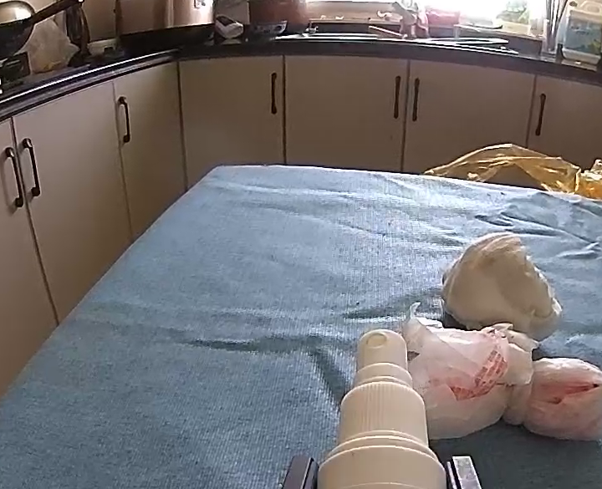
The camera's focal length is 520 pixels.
Point to a white wad, then give the depth in cm. Don't guess: give "n/a" if it isn't shown.
(503,285), 23.0 cm
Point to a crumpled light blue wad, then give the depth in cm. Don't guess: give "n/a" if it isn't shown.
n/a
Quick one: the spot at (432,247) or the spot at (122,318), which is farther out from the camera?
The spot at (432,247).
Need to know if the spot at (467,34) is further from the camera than the blue table near (135,385). Don't guess: give "n/a" if it isn't shown.
Yes.
Depth reading at the spot at (517,353)?
18.2 cm.
